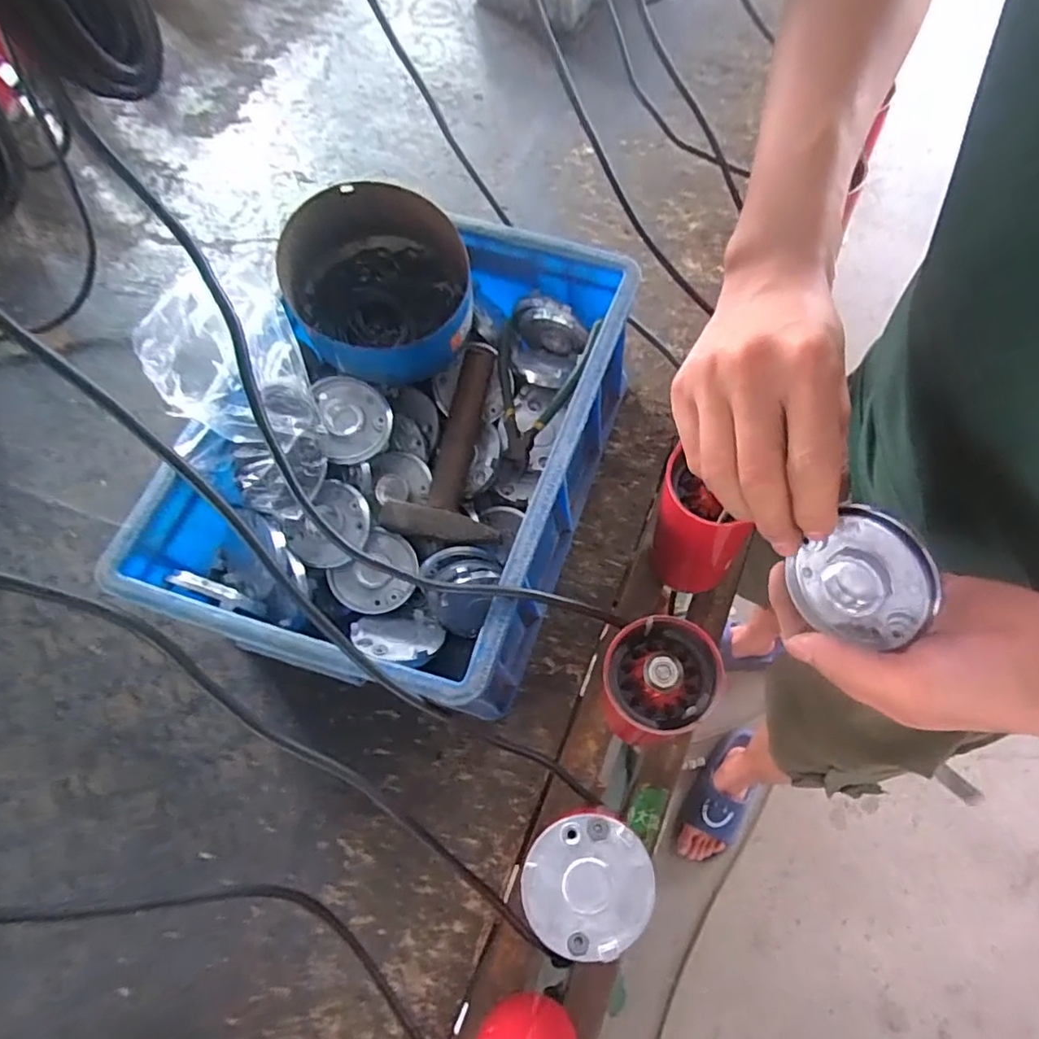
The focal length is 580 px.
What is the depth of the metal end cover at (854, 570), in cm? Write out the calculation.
Edges: (808, 541), (908, 647)
Physical size parallel to the image plane ≈ 7.1 cm
Apparent size = √((908 − 808)² + (647 − 541)²) = 146 px
Distance from the camera = focal length × physical size / apparent size = 580 × 7.1 / 146 = 28.2 cm
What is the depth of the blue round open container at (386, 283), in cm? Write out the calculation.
Edges: (373, 181), (373, 385)
Physical size parallel to the image plane ≈ 16.9 cm
Apparent size = 385 − 181 = 204 px
Distance from the camera = focal length × physical size / apparent size = 580 × 16.9 / 204 = 48.0 cm
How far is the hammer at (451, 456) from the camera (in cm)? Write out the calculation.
Edges: (472, 342), (471, 544)
Physical size parallel to the image plane ≈ 17.7 cm
Apparent size = √((472 − 471)² + (544 − 342)²) = 202 px
Distance from the camera = focal length × physical size / apparent size = 580 × 17.7 / 202 = 50.8 cm
